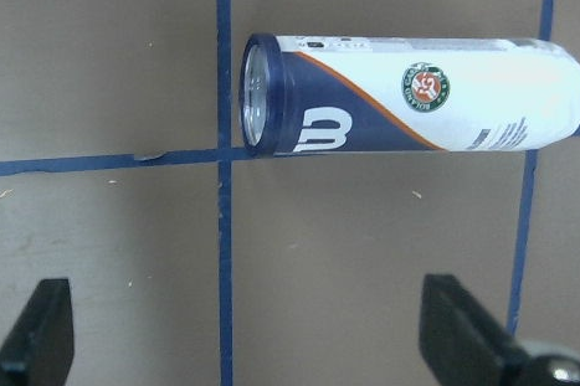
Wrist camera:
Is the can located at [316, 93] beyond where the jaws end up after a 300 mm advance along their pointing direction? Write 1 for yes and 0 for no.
0
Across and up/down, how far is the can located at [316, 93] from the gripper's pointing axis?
Move the gripper 1.9 in to the right and 1.3 in up.
